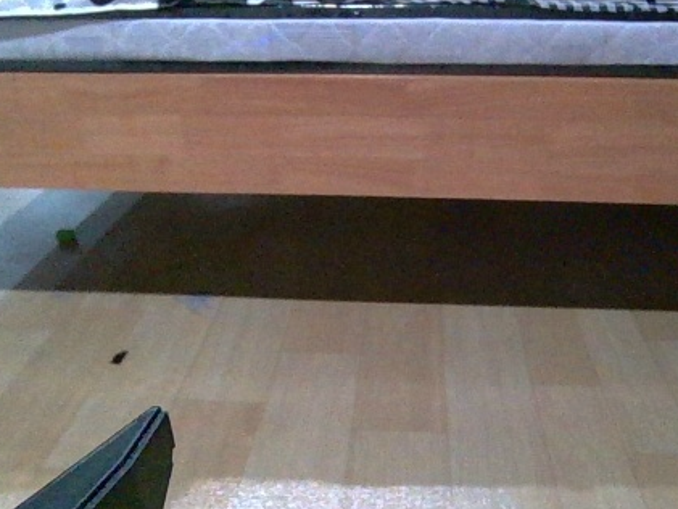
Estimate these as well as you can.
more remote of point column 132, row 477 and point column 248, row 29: point column 248, row 29
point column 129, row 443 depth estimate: 0.091 m
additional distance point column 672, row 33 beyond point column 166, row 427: 0.688 m
